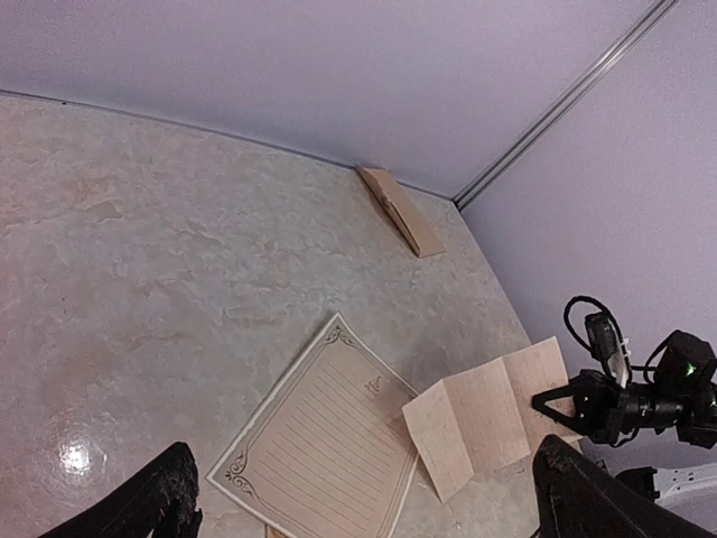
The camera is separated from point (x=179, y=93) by 51 centimetres.
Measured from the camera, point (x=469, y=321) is 68 centimetres away.
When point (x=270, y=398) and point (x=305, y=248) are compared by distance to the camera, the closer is point (x=270, y=398).
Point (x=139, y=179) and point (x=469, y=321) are 56 centimetres apart.
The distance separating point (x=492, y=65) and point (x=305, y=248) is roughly 51 centimetres.
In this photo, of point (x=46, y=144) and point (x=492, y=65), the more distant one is point (x=492, y=65).
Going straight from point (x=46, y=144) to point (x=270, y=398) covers 40 centimetres.
